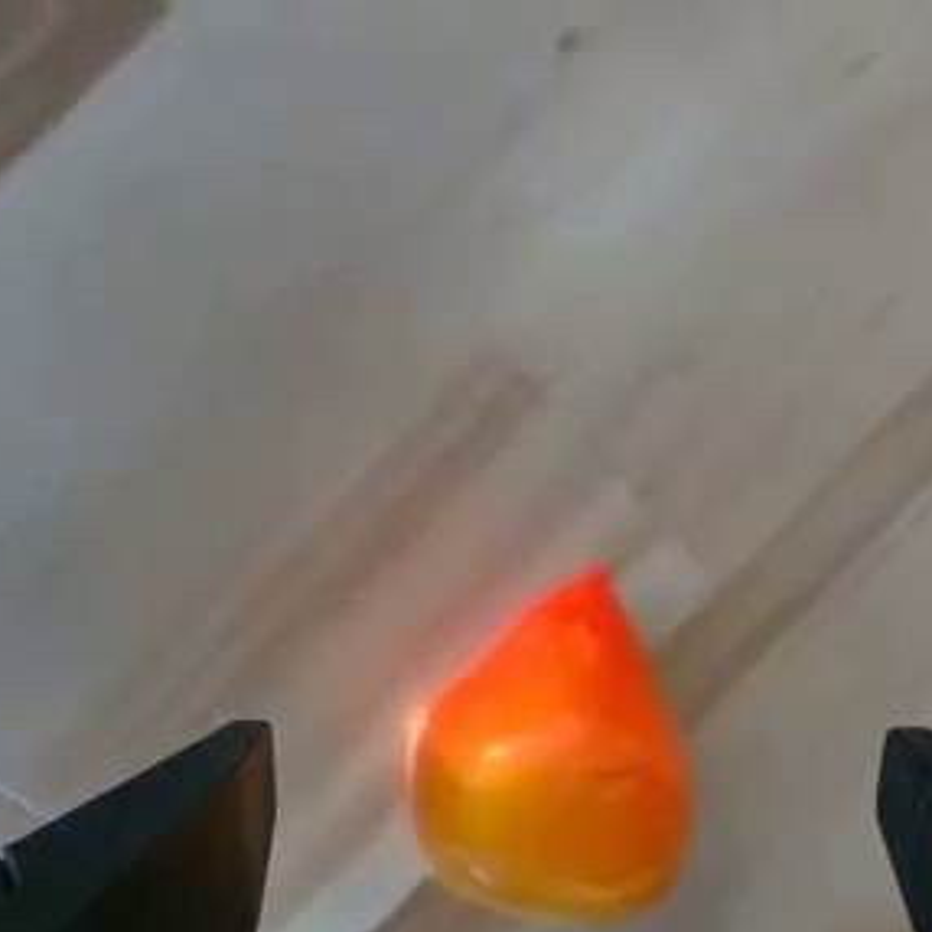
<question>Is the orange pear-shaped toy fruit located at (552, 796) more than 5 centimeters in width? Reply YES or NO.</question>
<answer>NO</answer>
